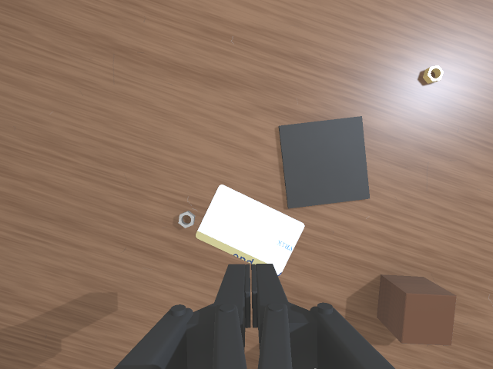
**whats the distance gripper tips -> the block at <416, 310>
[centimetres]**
16.5 cm

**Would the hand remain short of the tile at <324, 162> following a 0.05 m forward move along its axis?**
yes

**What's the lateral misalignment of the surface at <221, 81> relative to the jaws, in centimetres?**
left 2.5 cm

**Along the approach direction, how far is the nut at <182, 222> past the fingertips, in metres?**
0.111 m

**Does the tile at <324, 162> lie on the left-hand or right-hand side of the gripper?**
right

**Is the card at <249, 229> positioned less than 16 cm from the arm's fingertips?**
yes

